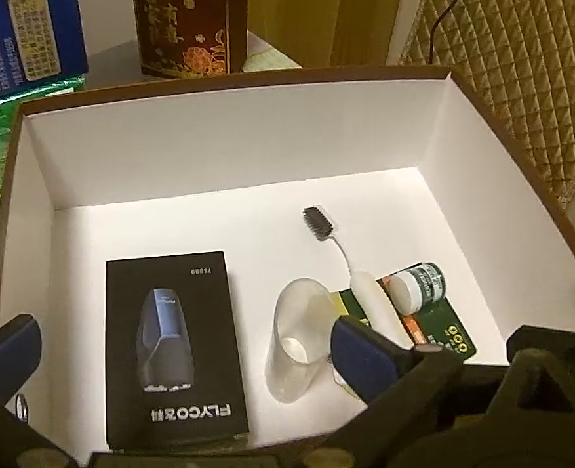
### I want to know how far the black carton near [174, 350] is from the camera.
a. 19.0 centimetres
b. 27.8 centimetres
b

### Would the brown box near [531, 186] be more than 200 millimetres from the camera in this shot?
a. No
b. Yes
b

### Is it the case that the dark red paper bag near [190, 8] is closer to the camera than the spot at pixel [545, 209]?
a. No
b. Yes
a

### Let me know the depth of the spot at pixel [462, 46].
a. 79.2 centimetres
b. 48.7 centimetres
a

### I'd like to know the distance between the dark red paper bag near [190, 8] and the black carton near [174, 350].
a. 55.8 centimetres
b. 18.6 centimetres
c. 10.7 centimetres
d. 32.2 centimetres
d

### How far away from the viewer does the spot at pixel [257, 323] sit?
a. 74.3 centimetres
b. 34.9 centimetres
b

